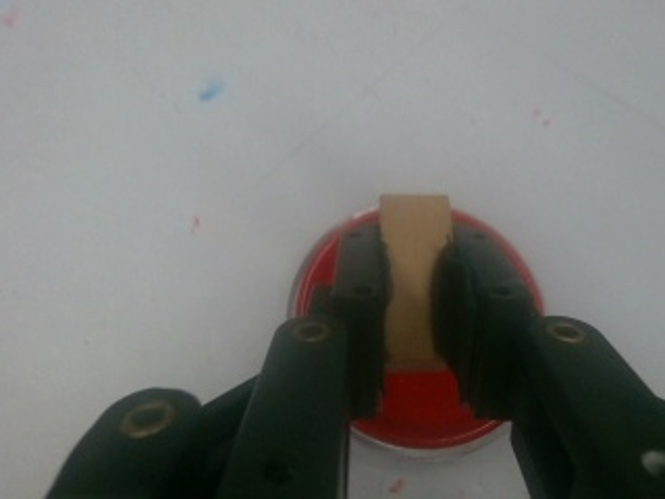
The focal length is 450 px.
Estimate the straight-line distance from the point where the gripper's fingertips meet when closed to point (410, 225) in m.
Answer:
0.018

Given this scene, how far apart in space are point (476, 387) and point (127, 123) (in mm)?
166

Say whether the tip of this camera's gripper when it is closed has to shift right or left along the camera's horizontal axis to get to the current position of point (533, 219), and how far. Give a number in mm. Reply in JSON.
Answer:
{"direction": "right", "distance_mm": 57}

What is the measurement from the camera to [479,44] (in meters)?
0.201

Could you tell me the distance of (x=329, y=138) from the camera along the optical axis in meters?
0.180

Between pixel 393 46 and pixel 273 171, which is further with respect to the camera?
pixel 393 46

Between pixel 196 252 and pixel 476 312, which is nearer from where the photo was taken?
pixel 476 312

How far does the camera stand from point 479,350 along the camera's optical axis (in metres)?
0.076

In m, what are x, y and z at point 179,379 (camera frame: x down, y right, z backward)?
(0.040, -0.047, -0.144)

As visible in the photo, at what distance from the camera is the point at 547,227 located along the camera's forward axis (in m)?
0.164

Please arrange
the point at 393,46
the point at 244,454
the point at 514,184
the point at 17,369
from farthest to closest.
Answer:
the point at 393,46
the point at 514,184
the point at 17,369
the point at 244,454

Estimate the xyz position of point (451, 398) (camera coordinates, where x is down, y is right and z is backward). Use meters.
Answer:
(0.042, 0.034, -0.125)

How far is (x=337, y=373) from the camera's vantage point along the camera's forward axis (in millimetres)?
64

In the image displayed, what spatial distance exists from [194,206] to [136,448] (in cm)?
12.1

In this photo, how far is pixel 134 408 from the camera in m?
0.063

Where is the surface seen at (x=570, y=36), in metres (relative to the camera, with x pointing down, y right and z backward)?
(-0.102, 0.113, -0.204)

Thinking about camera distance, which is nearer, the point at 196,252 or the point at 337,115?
the point at 196,252

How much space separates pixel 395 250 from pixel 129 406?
2.23 inches

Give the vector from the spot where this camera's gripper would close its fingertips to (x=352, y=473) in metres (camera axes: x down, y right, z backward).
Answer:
(0.059, -0.014, -0.020)

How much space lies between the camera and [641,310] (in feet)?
0.494

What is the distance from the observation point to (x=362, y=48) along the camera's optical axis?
20.0 cm

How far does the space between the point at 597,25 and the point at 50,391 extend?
0.269 m

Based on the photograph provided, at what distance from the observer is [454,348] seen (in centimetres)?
8.6

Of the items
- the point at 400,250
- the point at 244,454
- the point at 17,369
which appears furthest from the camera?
the point at 17,369

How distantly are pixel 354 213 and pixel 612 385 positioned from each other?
118 mm

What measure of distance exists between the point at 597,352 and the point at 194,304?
4.86 inches

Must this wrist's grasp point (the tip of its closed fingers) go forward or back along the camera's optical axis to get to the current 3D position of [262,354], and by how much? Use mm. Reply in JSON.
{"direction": "forward", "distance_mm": 36}
